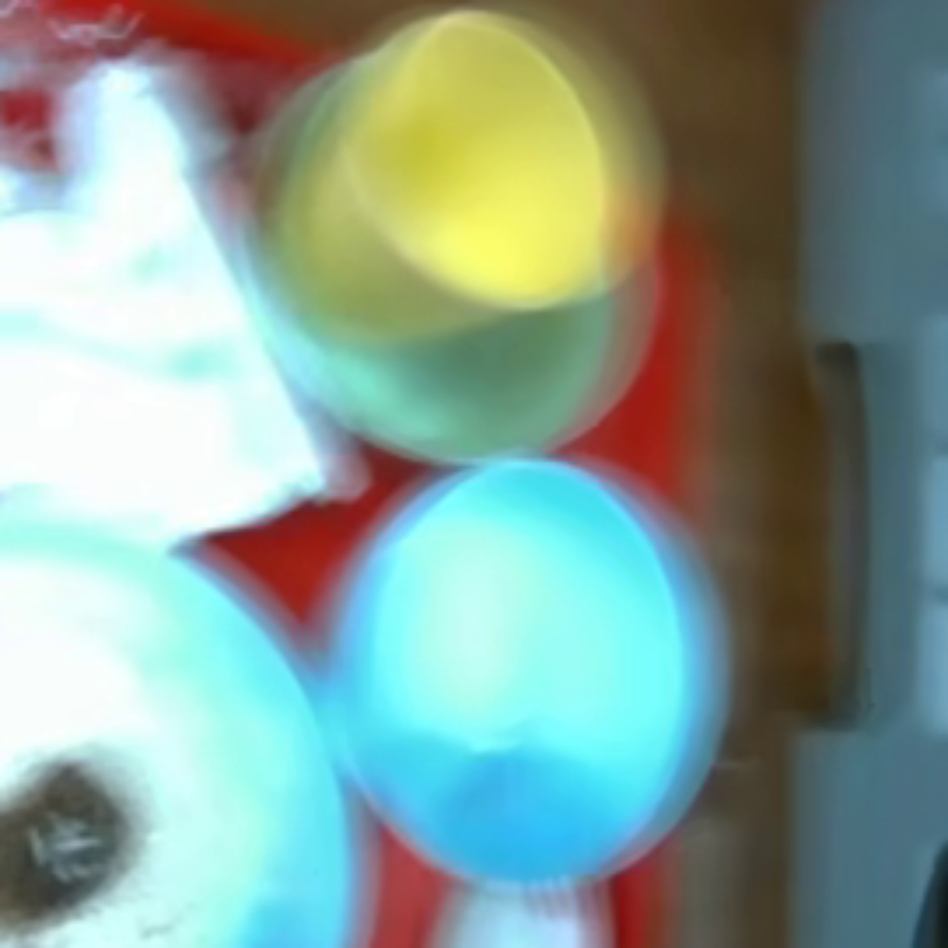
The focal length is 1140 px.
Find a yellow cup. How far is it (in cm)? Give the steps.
Pixel: (463, 197)
Edges: (419, 22), (490, 321)
Apparent span = √((490 - 419)² + (321 - 22)²) = 307 px
True span ≈ 7.5 cm
Distance = focal length × true span / apparent span = 1140 × 7.5 / 307 = 27.9 cm
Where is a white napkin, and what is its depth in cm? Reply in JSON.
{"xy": [36, 302], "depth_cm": 28.5}
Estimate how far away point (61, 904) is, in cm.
29.7
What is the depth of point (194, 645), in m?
0.312
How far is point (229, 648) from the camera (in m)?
0.313
